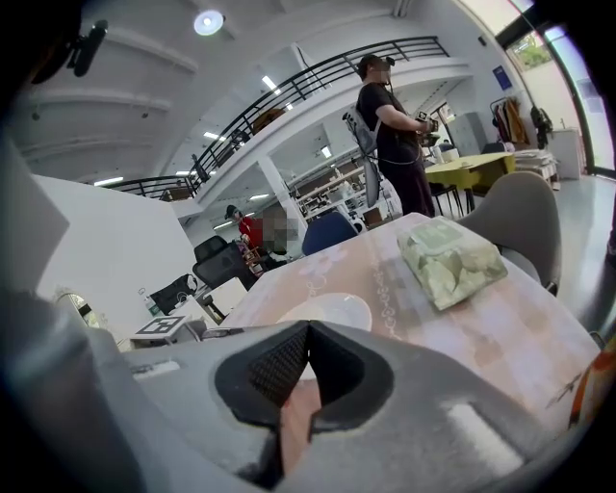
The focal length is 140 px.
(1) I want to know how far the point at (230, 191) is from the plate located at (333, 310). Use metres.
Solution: 4.17
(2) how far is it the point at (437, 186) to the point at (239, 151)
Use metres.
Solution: 3.50
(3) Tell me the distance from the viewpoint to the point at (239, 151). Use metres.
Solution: 2.63
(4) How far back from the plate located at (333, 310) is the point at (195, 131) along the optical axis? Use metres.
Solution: 2.46
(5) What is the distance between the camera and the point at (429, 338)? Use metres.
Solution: 0.12
